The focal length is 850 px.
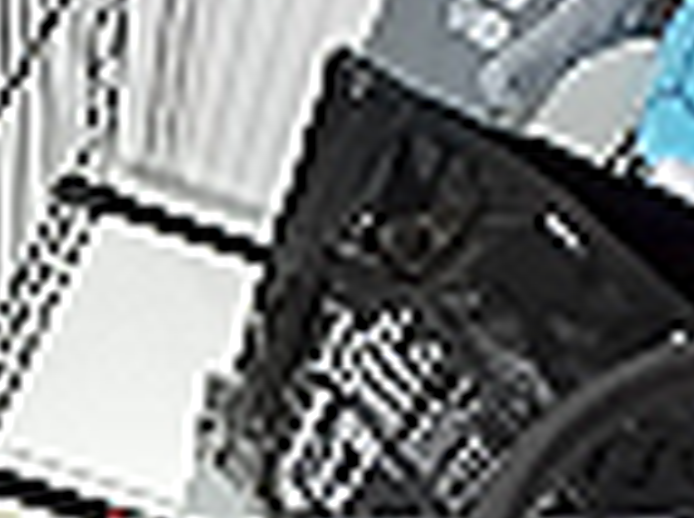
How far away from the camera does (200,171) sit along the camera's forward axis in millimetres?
869

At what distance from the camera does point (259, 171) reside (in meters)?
0.844

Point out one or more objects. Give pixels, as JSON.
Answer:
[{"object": "black printed bag", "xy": [503, 327]}]

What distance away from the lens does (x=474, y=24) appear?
625 mm

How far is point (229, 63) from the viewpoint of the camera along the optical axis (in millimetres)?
752
